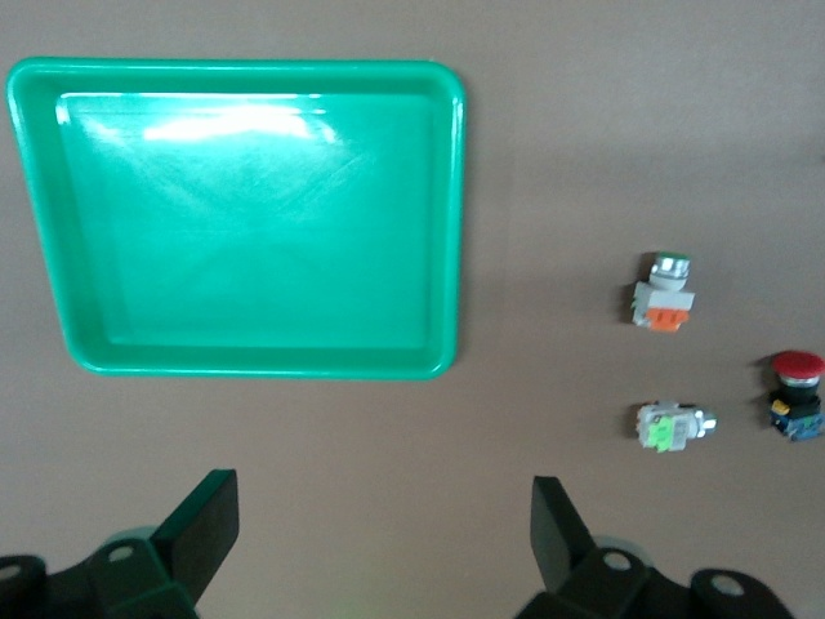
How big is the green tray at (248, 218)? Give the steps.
Real size ≈ 33.5 cm
Edges: (35, 217), (459, 220)
Size in pixels = √((459 − 35)² + (220 − 217)²) = 424 px
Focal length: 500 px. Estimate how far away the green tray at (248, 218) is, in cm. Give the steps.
Depth = focal length × real size ÷ size in pixels = 500 × 33.5 ÷ 424 = 39.5 cm
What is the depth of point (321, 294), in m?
0.44
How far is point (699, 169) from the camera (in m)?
0.40
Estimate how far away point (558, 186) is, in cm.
40.8
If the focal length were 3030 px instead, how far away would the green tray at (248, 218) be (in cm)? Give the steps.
Depth = focal length × real size ÷ size in pixels = 3030 × 33.5 ÷ 424 = 239.4 cm
